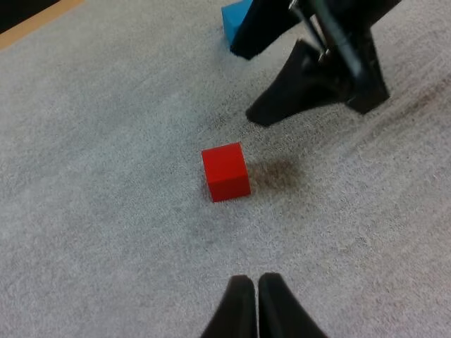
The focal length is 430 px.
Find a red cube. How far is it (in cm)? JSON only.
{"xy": [224, 165], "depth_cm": 39.8}
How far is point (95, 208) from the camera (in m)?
0.43
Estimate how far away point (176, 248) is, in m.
0.40
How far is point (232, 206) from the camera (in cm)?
41.7
